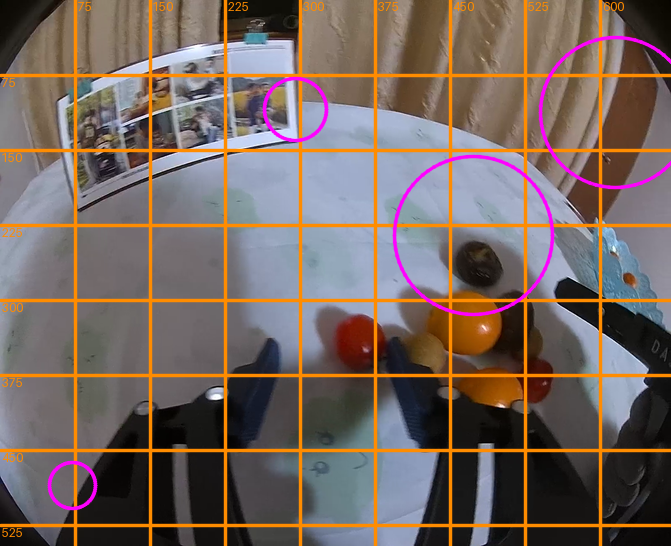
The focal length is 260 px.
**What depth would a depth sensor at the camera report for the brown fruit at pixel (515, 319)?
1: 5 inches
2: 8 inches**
1

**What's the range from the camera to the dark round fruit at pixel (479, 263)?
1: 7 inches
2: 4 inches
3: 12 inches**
1

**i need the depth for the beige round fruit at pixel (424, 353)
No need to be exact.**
5 inches

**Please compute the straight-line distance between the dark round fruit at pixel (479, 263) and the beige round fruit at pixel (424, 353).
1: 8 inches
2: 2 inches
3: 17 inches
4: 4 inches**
4

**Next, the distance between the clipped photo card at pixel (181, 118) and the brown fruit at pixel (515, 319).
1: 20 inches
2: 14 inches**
2

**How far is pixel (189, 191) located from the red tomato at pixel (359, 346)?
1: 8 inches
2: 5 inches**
1

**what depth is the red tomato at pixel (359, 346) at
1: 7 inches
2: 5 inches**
2

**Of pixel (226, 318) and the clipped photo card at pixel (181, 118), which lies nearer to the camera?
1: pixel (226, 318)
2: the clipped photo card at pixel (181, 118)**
1

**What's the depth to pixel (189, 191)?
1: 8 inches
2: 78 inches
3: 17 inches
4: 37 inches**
1

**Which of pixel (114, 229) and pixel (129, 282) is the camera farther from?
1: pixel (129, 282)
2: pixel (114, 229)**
2

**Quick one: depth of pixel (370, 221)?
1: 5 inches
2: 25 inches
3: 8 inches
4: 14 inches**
3

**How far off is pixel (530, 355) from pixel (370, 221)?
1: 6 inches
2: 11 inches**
1

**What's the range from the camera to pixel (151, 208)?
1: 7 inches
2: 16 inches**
1

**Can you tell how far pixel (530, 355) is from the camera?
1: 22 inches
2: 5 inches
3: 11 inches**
2

